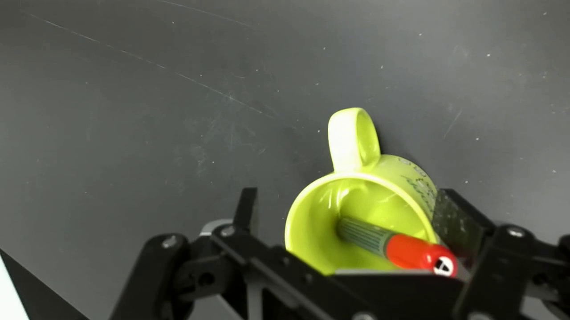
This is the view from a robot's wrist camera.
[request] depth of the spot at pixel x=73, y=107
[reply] approximately 42.6 cm
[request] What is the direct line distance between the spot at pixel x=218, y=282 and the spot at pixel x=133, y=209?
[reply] approximately 33.1 cm
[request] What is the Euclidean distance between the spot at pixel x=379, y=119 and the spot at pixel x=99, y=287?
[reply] approximately 44.4 cm
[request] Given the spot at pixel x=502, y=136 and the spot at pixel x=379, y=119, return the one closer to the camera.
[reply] the spot at pixel x=502, y=136
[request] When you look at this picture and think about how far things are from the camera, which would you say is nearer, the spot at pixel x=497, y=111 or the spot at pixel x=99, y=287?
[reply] the spot at pixel x=497, y=111
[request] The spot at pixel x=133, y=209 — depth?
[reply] approximately 40.3 cm
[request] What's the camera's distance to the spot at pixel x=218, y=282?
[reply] approximately 11.5 cm
